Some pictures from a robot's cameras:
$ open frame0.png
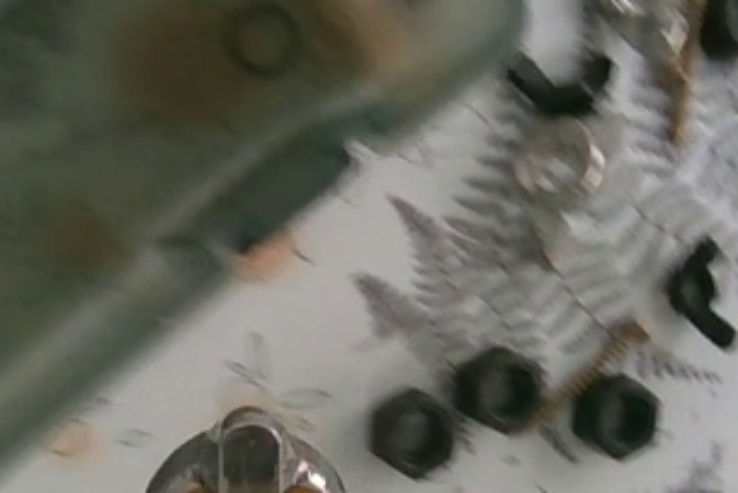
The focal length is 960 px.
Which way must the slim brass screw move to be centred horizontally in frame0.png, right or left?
Left
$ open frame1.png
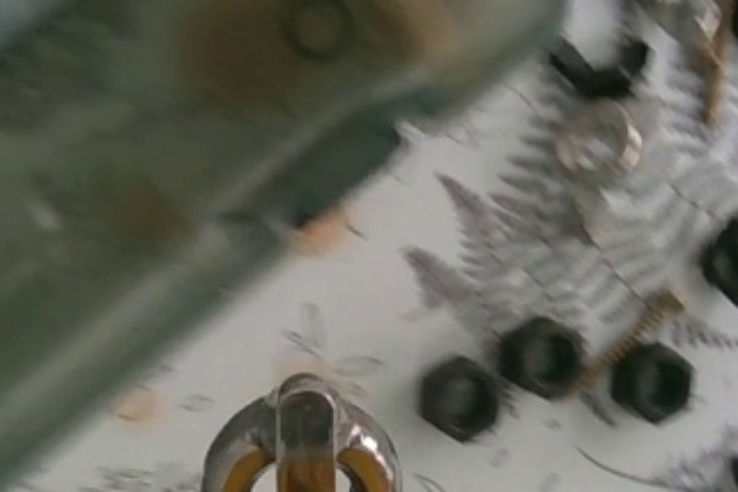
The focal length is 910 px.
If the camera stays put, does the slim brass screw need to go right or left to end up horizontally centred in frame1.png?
Left
